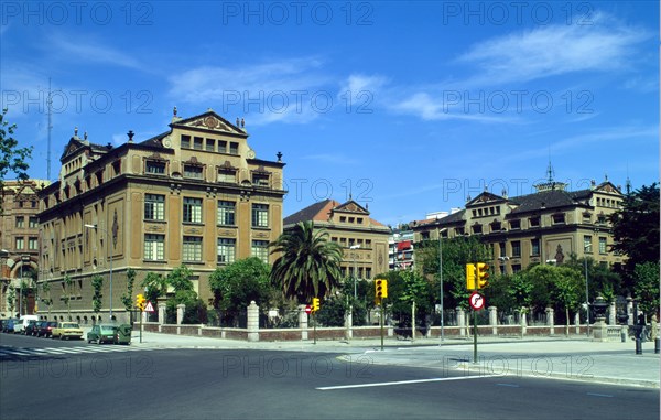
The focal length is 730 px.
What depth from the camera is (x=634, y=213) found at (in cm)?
7944

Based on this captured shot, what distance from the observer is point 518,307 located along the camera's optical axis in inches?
2709

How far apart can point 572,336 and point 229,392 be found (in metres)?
55.8

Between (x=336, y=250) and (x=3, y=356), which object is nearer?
(x=3, y=356)

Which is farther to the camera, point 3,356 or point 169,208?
point 169,208

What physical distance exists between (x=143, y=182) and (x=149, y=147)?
12.2 ft

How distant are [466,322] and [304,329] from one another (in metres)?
16.1

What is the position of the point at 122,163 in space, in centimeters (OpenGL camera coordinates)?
(-2142, 477, -7531)

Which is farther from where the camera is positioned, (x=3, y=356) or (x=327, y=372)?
(x=3, y=356)

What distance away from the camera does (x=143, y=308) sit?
50.8 meters

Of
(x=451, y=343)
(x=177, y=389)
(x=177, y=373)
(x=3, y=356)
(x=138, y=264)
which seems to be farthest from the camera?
(x=138, y=264)

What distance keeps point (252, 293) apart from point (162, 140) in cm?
2110

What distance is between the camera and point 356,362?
97.9 ft

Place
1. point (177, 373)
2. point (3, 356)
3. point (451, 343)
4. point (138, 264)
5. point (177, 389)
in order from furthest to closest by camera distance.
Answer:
point (138, 264), point (451, 343), point (3, 356), point (177, 373), point (177, 389)

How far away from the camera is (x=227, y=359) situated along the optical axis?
1251 inches

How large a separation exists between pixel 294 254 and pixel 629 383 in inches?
1551

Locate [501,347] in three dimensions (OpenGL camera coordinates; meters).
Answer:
(9.72, -7.81, -41.44)

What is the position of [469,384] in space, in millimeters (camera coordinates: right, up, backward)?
(3942, -4924, -20656)

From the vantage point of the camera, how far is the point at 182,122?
78.1 metres

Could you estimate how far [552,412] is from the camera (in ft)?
47.9

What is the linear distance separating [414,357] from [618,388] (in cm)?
1306

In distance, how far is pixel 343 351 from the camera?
1633 inches

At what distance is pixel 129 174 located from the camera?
73812mm
